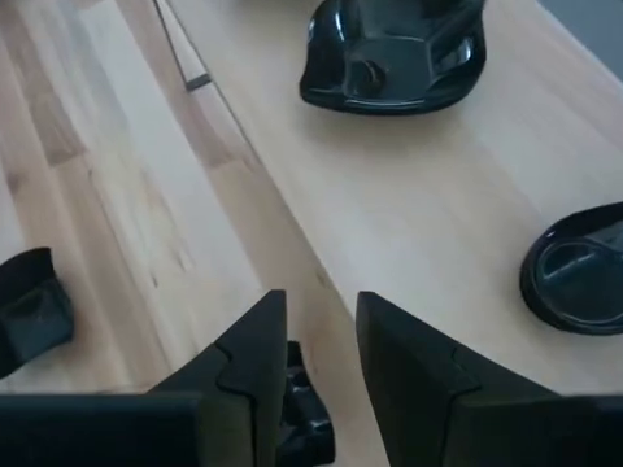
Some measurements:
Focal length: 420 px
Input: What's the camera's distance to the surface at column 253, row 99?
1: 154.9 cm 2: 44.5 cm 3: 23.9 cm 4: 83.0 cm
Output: 3
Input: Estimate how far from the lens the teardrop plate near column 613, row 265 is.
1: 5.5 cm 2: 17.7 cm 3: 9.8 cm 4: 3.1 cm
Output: 2
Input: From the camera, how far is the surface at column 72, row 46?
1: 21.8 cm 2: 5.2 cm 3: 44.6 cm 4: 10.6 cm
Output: 3
